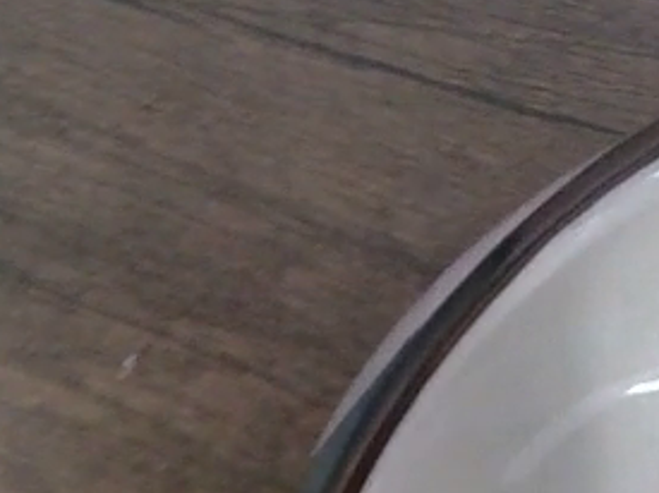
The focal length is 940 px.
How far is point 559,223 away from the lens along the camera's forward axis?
0.200 feet

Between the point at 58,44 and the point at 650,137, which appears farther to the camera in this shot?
the point at 58,44

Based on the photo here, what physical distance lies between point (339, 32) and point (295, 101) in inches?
0.42

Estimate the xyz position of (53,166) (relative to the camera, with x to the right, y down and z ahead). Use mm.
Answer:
(-35, -10, 122)

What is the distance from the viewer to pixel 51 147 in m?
0.122

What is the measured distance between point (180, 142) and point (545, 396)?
0.183ft

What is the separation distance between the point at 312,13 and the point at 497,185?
3.3 cm

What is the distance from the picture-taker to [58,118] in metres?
0.122

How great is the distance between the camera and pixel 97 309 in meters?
0.120

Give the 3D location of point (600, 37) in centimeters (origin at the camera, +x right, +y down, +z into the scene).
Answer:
(3.5, -2.7, 12.8)

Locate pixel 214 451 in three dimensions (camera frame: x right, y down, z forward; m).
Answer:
(-0.015, 0.026, 0.119)

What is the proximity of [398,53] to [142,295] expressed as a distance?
0.046 meters

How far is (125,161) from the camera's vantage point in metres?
0.122

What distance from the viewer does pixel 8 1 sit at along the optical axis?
124 mm

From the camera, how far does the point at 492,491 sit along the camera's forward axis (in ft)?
0.357

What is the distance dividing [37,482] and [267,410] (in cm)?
3.1

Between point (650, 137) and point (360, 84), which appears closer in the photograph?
point (650, 137)

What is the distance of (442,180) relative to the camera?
12.4cm

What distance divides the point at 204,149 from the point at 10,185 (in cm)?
2.5

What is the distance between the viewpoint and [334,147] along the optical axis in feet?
0.407
